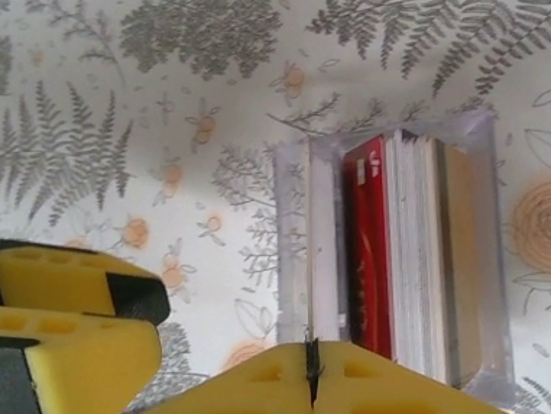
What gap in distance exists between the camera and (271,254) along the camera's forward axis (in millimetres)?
307

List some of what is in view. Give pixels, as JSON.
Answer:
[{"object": "clear box", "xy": [292, 242]}]

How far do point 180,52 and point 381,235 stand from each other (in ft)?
0.629

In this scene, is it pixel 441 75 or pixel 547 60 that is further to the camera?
pixel 441 75

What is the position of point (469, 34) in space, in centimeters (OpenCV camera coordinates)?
(9.4, -8.3, 26.1)

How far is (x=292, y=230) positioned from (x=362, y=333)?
83mm

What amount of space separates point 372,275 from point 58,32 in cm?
30.1

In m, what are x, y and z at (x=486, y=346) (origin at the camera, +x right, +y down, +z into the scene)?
(0.091, 0.060, 0.244)

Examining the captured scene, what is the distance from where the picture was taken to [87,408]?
156 millimetres

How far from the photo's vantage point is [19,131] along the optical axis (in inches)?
16.26

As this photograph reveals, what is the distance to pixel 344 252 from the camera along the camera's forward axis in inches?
9.17

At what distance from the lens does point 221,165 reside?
0.326 meters

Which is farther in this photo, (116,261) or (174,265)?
(174,265)

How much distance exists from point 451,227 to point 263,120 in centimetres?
14.9

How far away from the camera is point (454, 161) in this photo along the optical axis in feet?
0.656

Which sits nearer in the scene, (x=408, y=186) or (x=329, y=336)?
(x=408, y=186)

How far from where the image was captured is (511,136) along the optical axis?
9.86 inches

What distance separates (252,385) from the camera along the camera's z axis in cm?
7.8
